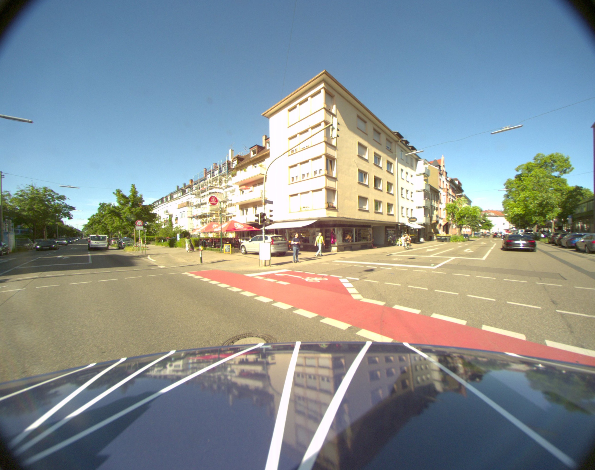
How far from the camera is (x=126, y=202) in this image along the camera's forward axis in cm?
2334

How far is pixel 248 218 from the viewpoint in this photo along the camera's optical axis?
87.1 ft

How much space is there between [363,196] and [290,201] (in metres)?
7.88

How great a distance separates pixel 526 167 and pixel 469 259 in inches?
2128

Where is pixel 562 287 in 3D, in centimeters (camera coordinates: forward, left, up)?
(654, -827, -156)

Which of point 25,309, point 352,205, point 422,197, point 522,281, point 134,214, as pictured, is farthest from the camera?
point 422,197

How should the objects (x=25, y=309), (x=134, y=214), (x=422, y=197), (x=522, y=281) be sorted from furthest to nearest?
(x=422, y=197) > (x=134, y=214) > (x=522, y=281) > (x=25, y=309)

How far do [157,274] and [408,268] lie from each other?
11.9 metres

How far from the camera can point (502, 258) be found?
13064mm

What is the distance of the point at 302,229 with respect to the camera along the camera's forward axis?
18.6 m

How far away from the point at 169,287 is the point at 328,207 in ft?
44.1

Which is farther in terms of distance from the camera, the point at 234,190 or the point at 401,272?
the point at 234,190

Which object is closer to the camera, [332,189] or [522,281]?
[522,281]

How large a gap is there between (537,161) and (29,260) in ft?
264

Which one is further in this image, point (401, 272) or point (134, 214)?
point (134, 214)

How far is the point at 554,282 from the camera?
23.3 feet

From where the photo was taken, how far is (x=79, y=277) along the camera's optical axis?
8.98 metres

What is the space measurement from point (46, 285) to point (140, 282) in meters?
3.07

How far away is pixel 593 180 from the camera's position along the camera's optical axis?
92.1 feet

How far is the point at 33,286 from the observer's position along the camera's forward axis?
717cm

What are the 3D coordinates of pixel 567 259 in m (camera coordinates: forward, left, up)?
(12.41, -15.96, -1.34)

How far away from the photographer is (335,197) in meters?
18.5

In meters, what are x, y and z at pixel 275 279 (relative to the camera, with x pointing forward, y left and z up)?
(8.30, 0.92, -1.67)
